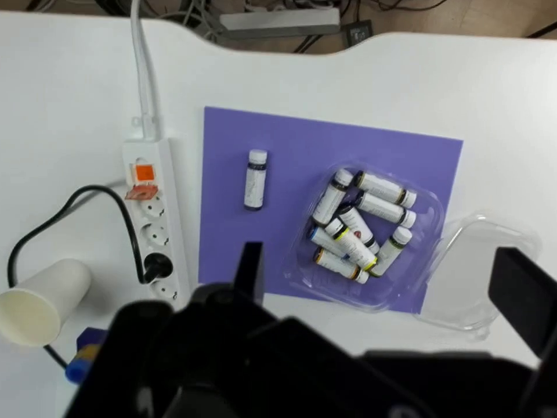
- How far back from the lens is the point at (96,24)?
- approx. 52.0 cm
- From the camera's viewpoint, is the point at (477,91) closer in than the purple mat at (228,232)?
- yep
- Camera-to-loose bottle at (255,180) range?
- approx. 54.2 cm
- Has the point at (539,244) got more than 80 cm of space between it and the camera?
- nope
- Please determine how far apart the loose bottle at (255,180) and the purple mat at (228,232) are.
- approx. 9.7 cm
- If you stretched a string from the point at (442,221) straight to the point at (472,246), how long would it be?
- approx. 5.8 cm
